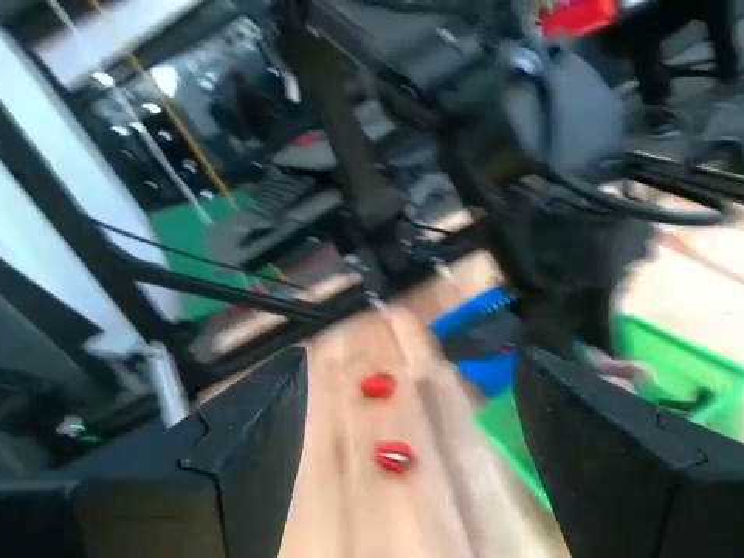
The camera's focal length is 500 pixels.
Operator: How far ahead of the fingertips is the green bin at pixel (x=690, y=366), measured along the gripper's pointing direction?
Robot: 20.9cm.
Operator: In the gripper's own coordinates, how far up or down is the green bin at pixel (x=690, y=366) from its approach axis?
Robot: 12.3cm down.
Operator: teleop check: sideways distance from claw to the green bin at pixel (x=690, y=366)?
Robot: 21.2cm right.
